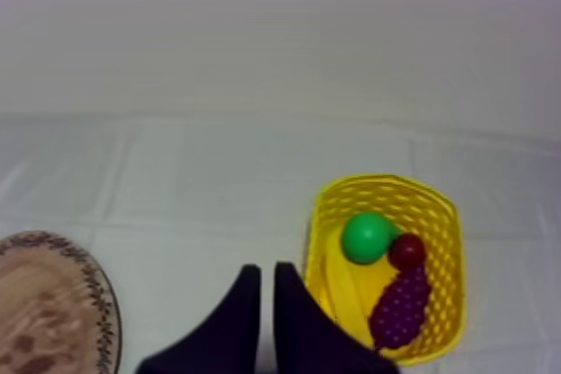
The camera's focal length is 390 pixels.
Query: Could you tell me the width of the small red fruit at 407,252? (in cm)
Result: ~4.6 cm.
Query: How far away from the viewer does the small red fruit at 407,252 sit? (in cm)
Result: ~45.0 cm.
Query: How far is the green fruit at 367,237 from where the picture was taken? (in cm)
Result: ~44.6 cm.
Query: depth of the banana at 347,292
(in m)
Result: ~0.445 m.
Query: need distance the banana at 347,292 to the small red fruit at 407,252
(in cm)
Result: ~8.8 cm.
